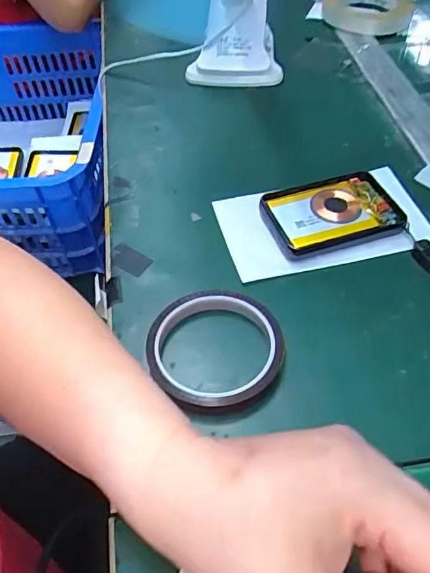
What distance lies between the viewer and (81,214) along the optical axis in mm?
588

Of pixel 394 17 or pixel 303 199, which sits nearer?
pixel 303 199

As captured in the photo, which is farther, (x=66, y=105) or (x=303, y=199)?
(x=66, y=105)

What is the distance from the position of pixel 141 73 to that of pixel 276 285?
1.136 feet

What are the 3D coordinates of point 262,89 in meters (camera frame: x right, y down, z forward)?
(0.054, -0.228, 0.563)

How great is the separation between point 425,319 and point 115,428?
244 mm

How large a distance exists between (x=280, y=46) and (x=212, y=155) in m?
0.241

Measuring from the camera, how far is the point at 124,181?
46.2 cm

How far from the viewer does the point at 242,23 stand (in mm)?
548

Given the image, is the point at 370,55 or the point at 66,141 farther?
the point at 66,141

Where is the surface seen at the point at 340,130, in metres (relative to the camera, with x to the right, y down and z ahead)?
(0.127, -0.158, 0.493)

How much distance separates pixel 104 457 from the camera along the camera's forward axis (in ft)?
0.690

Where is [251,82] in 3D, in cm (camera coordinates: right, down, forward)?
(4.2, -23.5, 56.1)

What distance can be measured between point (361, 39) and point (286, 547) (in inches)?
23.84

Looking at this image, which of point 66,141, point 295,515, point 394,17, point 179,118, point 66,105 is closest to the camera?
point 295,515

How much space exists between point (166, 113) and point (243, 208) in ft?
0.596

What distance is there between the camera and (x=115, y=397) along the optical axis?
0.226 meters

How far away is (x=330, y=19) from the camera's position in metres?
0.666

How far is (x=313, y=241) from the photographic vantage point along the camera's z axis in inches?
15.45

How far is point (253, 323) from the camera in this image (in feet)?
1.166

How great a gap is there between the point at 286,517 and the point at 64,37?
0.804 meters

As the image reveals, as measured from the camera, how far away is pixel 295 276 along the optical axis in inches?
15.01

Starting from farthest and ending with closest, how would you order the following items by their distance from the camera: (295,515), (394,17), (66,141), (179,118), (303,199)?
(66,141) → (394,17) → (179,118) → (303,199) → (295,515)
